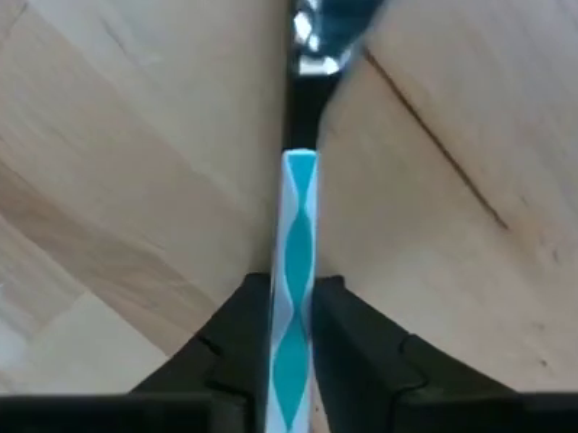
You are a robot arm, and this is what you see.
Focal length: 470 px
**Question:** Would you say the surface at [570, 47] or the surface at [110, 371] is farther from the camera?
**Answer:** surface at [110, 371]

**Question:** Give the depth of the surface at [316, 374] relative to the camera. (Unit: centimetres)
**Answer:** 9.7

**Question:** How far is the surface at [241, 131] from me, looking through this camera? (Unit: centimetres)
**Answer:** 8.4

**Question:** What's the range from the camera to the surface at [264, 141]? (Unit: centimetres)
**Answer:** 8.5

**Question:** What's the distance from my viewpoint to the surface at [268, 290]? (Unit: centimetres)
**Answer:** 9.5

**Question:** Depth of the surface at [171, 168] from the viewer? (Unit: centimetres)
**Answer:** 8.8

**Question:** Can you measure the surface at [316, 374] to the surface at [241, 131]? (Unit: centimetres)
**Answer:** 5.1

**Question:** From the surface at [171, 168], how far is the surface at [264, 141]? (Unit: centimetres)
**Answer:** 1.8

